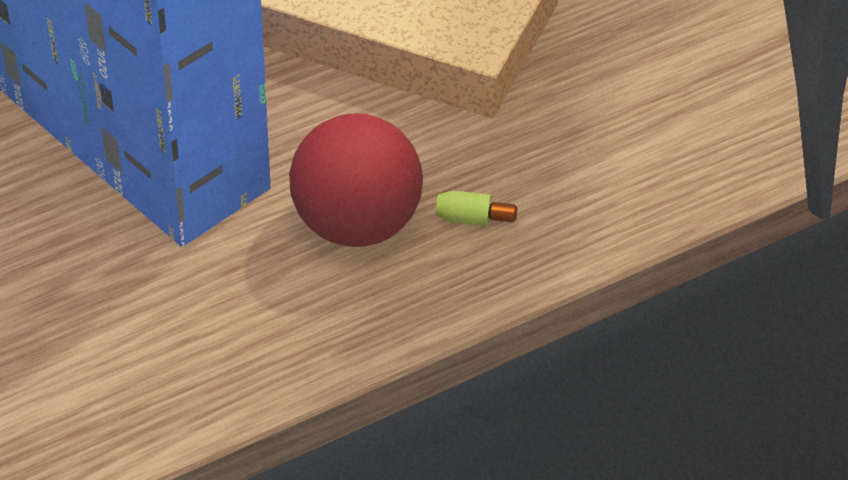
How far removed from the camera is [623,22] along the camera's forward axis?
3.760 feet

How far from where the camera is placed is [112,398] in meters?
0.971

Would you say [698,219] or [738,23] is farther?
[738,23]

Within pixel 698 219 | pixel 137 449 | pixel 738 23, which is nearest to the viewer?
pixel 137 449

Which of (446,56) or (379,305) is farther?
(446,56)

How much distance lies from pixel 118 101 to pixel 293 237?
112 millimetres

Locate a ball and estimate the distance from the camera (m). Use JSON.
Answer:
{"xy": [356, 180], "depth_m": 0.988}

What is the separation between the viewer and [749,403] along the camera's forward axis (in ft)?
7.045

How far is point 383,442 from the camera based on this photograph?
210.6 centimetres

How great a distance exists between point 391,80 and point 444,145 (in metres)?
0.050

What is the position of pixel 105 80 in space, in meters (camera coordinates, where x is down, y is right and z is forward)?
(-0.076, -0.151, 0.993)

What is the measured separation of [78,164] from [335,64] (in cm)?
14.8

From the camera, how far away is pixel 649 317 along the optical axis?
221.9 cm

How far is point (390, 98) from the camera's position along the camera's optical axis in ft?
3.621

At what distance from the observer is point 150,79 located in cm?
95.5

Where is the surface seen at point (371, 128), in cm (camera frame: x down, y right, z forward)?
(-5.3, -2.5, 100.0)

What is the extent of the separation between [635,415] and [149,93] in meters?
1.244

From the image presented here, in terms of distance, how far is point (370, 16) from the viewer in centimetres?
110.0
